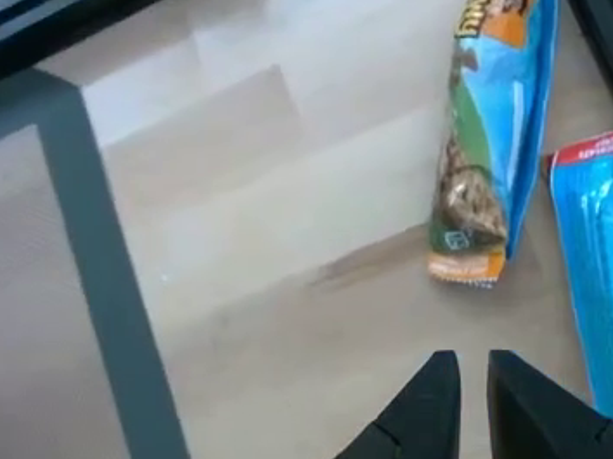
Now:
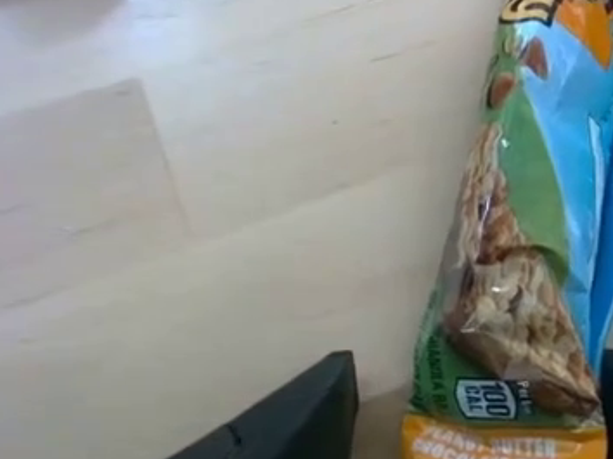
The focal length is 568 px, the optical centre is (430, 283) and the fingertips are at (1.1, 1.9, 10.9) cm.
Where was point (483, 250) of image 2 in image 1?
[448, 169]
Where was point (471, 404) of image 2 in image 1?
[451, 243]
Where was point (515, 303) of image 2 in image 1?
[465, 194]
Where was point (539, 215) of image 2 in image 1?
[474, 149]
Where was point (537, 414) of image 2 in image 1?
[477, 245]
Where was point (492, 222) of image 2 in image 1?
[451, 155]
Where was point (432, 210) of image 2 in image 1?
[435, 130]
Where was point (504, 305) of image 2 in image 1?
[460, 195]
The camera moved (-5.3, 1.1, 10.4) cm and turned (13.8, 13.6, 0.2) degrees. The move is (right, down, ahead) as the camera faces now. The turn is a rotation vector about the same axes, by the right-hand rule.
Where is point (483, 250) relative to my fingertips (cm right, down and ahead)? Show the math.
Same point in image 1: (448, 169)
Lens distortion: small
Corrected for the turn = (448, 169) rotated by (-13.8, -13.6, -0.2) degrees = (312, 307)
Shift in x = 312 - 483 = -171 px
Pixels from centre = 312 - 430 = -118 px
Depth = (focal length · move right - pixels from centre · move ahead) / shift = (568 · (-5.3) - (-118) · 10.4) / (-171) = (-3010.4 - (-1227.2)) / (-171) = -1783.2 / (-171) = 10.4 cm
Right of the camera = (x - centre x) · depth / focal length = (483 - 430) · 10.4 / 568 = 1.0 cm
Down from the camera = (y - centre y) · depth / focal length = (250 - 283) · 10.4 / 568 = -0.6 cm
Offset = (right, down, depth) - fingertips = (1.0, -0.6, 10.4) - (1.1, 1.9, 10.9) = (-0.1, -2.5, -0.5) cm
Between the fingers? no
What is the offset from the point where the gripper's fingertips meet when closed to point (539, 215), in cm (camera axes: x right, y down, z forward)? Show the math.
Same point in image 1: (474, 149)
Lens distortion: small
Corrected for the turn = (474, 149) rotated by (-13.8, -13.6, -0.2) degrees = (338, 288)
Shift in x = 338 - 539 = -201 px
Pixels from centre = 338 - 430 = -92 px
Depth = (focal length · move right - pixels from centre · move ahead) / shift = (568 · (-5.3) - (-92) · 10.4) / (-201) = (-3010.4 - (-956.8)) / (-201) = -2053.6 / (-201) = 10.2 cm
Right of the camera = (x - centre x) · depth / focal length = (539 - 430) · 10.2 / 568 = 2.0 cm
Down from the camera = (y - centre y) · depth / focal length = (215 - 283) · 10.2 / 568 = -1.2 cm
Offset = (right, down, depth) - fingertips = (2.0, -1.2, 10.2) - (1.1, 1.9, 10.9) = (0.9, -3.1, -0.7) cm
Between the fingers? no
